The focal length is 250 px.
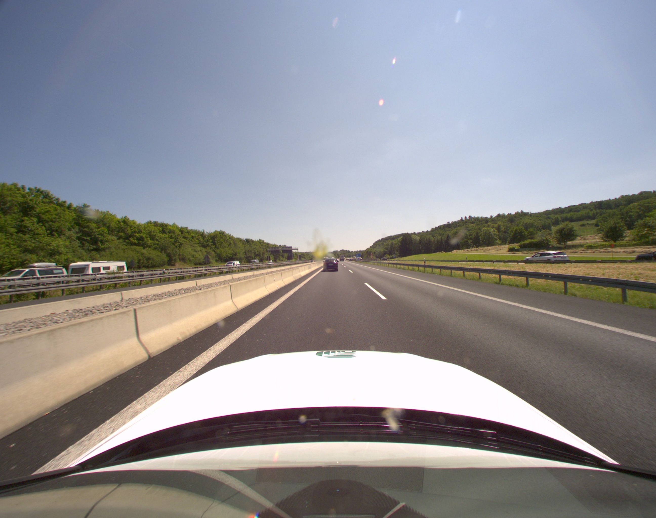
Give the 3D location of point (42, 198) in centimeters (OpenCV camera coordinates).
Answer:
(-4866, -971, 4120)

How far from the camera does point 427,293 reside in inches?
394

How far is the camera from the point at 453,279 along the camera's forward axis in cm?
1657

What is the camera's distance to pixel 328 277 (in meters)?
19.8

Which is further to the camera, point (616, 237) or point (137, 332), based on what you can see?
point (616, 237)

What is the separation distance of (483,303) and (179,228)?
287 ft

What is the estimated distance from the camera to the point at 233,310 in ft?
23.2

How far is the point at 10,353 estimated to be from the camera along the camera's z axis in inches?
92.8

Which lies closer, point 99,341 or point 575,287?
point 99,341

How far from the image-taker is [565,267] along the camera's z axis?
52.3 ft

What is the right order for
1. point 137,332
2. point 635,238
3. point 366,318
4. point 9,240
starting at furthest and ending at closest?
point 635,238 → point 9,240 → point 366,318 → point 137,332

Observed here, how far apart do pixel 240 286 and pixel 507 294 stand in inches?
394

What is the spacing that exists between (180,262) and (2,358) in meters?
72.4

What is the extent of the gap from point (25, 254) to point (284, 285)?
41.2 metres

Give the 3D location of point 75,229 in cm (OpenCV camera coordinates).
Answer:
(-4269, -465, 4080)

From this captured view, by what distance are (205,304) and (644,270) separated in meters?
18.9

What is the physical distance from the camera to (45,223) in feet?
118

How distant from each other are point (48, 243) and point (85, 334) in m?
48.1

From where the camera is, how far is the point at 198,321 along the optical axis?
17.5 feet

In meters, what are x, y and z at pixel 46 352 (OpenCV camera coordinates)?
(-3.09, 1.02, 2.65)

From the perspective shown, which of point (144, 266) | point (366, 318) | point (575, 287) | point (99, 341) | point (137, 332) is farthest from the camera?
point (144, 266)

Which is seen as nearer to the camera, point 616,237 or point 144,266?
point 144,266

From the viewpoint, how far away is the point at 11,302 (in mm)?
14240
